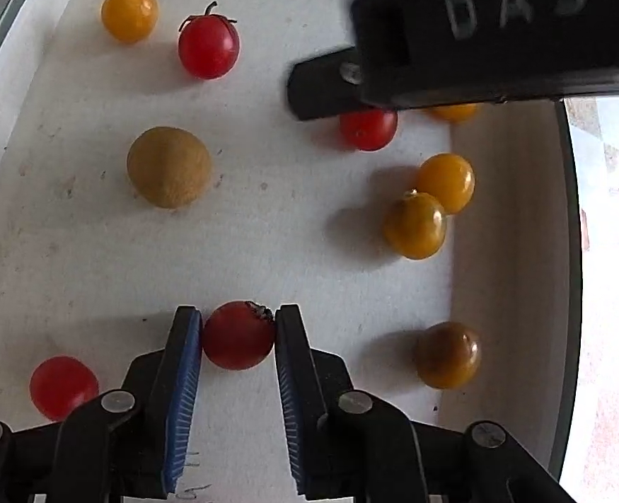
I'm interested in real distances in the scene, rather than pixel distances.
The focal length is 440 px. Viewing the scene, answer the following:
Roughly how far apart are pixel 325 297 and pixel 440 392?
5.6cm

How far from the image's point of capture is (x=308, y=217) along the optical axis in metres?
0.145

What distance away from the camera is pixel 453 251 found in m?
0.157

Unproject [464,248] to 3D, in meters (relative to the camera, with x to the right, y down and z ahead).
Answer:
(0.059, 0.000, 0.159)

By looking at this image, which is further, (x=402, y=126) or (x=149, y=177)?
(x=402, y=126)

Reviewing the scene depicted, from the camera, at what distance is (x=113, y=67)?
139 mm

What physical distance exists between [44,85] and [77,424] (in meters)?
0.127

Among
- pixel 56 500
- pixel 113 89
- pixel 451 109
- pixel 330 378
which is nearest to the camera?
pixel 56 500

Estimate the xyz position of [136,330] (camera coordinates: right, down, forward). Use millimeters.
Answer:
(-52, 25, 125)

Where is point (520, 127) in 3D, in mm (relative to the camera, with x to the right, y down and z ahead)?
(95, -51, 171)

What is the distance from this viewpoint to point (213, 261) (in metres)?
0.135

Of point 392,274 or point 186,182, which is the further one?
point 392,274

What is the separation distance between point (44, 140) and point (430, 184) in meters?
0.135

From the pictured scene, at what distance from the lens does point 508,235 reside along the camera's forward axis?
6.52 inches

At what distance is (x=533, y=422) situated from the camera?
13.7cm

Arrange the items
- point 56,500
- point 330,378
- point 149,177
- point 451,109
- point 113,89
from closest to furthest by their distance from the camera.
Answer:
point 56,500, point 330,378, point 149,177, point 113,89, point 451,109

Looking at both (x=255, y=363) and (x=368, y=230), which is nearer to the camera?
(x=255, y=363)

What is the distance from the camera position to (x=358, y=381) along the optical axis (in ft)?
0.456

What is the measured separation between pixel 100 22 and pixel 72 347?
0.125 meters

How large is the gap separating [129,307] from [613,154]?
0.826 ft

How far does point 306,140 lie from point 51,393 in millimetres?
117

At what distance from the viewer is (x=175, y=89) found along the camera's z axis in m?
0.143

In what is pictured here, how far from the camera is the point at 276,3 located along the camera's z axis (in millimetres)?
161
